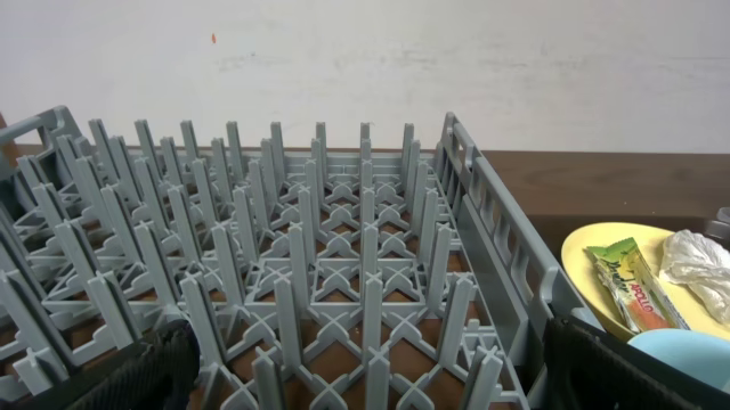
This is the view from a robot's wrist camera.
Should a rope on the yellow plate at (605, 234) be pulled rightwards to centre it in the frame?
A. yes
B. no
B

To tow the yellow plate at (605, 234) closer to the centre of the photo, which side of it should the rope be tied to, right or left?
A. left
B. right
A

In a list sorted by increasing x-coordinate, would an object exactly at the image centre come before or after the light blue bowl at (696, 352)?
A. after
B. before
B

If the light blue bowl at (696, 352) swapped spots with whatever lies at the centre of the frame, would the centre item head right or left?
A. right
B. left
A

